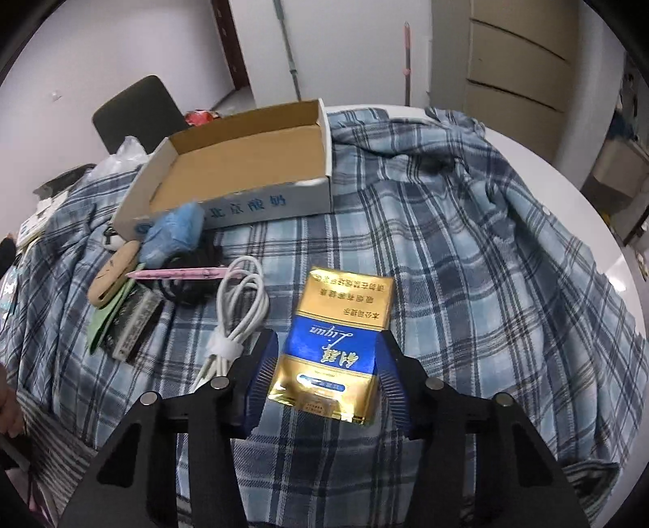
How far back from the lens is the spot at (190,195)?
Somewhere near 25.4 cm.
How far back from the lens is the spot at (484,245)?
Somewhere near 16.3 cm.
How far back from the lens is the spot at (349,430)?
Somewhere near 11.9 cm.
